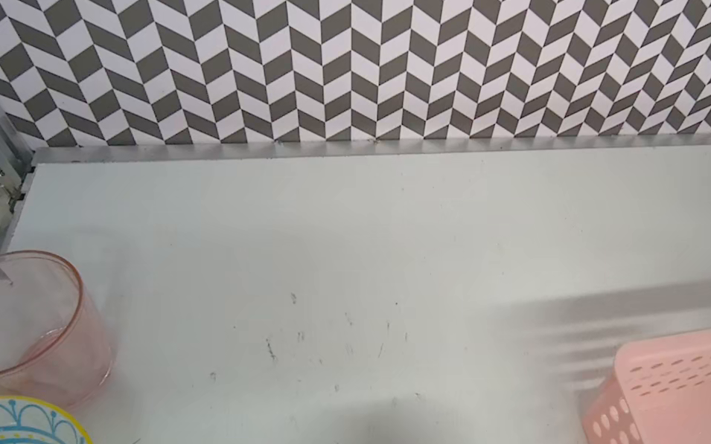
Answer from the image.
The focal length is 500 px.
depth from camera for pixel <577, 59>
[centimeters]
roughly 45.9 centimeters
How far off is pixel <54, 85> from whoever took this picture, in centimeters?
roughly 44.3 centimeters
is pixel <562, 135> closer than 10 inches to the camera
no
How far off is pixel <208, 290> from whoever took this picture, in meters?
roughly 0.398 meters
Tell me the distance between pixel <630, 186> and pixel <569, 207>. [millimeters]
roughly 78 millimeters
